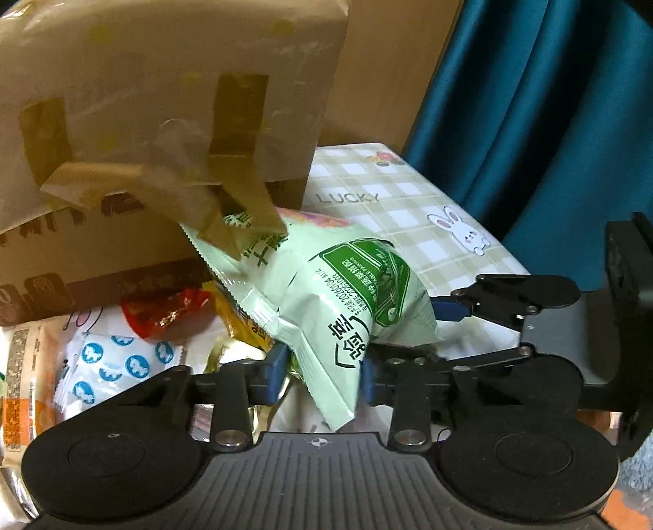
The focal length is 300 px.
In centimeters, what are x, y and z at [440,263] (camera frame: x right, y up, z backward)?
(13.1, 1.5, -32.3)

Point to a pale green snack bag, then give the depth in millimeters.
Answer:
(326, 302), 120 millimeters

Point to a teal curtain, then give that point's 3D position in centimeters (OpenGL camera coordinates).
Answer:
(550,122), at (37.9, 25.9, -35.2)

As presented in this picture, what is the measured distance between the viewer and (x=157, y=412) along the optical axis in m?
0.065

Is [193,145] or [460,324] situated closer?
[193,145]

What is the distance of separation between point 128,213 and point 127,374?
4.01 inches

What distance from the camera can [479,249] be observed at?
0.366 meters

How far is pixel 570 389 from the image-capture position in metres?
0.099

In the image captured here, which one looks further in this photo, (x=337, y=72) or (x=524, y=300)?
(x=337, y=72)

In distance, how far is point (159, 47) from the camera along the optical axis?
0.295 feet

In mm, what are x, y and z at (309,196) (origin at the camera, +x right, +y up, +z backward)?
(-17, 97, -356)

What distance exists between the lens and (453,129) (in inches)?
19.75

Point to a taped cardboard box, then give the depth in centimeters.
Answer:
[155, 122], 11.7 centimeters

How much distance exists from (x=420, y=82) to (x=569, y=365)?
56.4 cm

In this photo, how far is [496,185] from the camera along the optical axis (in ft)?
1.536

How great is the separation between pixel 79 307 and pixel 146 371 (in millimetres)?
75

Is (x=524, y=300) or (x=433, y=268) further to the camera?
(x=433, y=268)

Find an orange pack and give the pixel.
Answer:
(25, 382)

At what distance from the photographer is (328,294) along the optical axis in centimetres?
12.1

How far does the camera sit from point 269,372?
0.101m

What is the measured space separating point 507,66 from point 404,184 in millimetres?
319
